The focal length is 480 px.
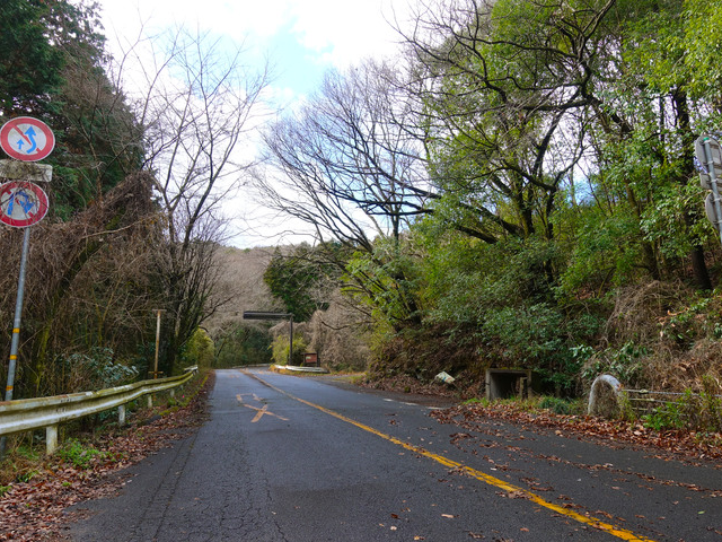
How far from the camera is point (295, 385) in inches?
834

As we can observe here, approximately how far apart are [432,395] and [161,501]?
12381 mm

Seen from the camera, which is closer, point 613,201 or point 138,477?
point 138,477

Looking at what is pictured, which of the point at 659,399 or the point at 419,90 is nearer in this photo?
the point at 659,399

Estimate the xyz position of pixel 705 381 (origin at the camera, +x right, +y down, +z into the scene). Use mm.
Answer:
(4946, 1582, 7013)

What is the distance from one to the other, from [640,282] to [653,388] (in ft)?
13.3

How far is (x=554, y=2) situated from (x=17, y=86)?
42.8ft

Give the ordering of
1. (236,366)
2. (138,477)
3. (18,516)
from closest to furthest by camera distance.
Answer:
(18,516) → (138,477) → (236,366)

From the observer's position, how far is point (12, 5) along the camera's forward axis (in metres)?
11.0

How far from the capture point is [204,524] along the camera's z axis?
3699mm

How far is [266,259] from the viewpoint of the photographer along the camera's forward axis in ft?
81.6

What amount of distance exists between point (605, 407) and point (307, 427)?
516cm

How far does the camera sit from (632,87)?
988 centimetres

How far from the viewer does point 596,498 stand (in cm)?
418

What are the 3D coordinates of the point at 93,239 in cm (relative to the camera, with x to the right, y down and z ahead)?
(-412, -48, 724)

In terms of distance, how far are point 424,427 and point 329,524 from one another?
189 inches

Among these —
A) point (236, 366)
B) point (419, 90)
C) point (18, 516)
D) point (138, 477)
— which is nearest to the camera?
point (18, 516)

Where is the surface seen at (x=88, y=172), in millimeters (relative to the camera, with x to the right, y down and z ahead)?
(-7396, -2676, 12793)

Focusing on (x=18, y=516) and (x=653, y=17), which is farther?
(x=653, y=17)

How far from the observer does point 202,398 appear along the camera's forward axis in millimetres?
15461

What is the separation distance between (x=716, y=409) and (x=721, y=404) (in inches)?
3.7

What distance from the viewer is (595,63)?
11.2 metres

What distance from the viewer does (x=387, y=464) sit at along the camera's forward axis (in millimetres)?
5490
